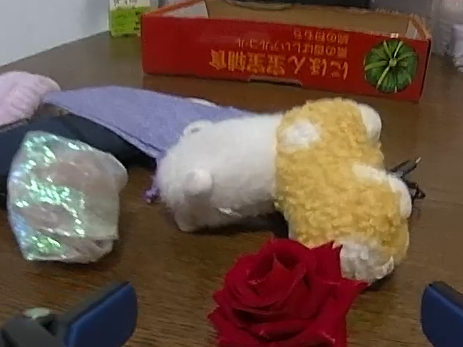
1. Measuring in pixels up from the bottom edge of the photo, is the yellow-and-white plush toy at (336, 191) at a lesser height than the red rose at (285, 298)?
no
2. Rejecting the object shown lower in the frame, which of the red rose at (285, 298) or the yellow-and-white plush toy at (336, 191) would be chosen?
the yellow-and-white plush toy
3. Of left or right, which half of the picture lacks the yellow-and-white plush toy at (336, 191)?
left
